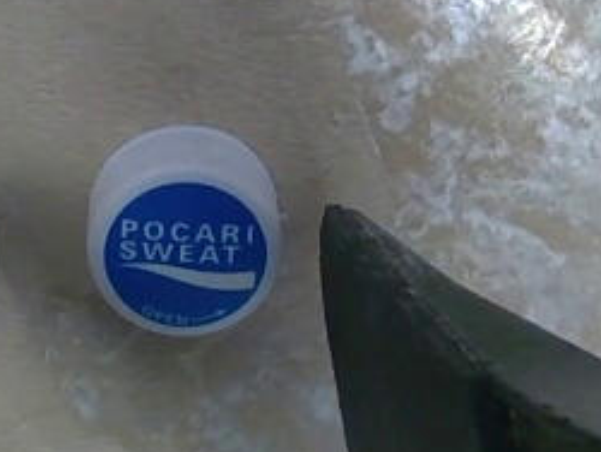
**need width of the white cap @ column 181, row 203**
2.9 centimeters.

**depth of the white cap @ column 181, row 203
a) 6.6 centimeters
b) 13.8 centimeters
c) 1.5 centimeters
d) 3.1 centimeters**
b

